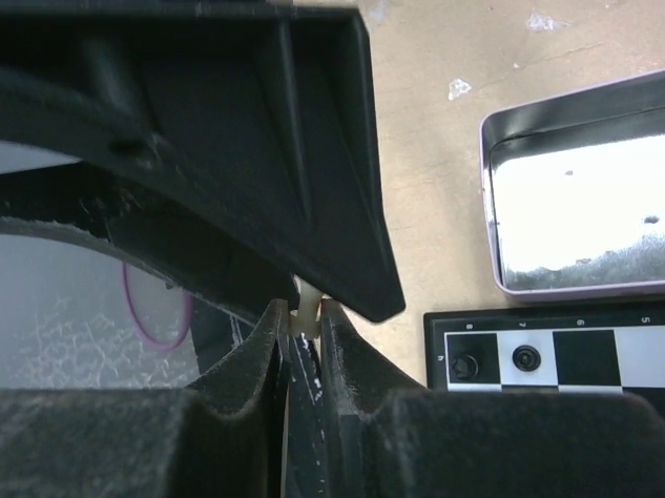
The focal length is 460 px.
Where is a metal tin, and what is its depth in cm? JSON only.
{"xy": [615, 158], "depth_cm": 28.5}
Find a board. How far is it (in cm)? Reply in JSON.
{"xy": [659, 351], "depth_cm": 24.6}
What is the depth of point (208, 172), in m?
0.10
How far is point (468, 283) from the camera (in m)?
0.32
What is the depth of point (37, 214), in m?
0.13
